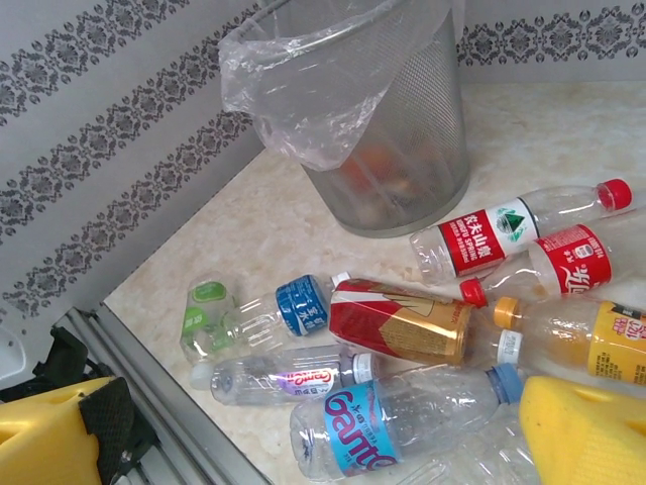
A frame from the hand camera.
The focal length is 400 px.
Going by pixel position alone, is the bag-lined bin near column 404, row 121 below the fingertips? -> No.
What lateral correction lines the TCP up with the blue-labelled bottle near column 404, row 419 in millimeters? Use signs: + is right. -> +66
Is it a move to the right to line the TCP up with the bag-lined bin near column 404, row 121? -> Yes.
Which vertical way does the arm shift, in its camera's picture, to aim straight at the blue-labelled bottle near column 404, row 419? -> down
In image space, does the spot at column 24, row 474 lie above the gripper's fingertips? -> No.
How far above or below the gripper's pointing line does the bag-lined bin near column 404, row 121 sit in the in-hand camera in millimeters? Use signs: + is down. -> -11
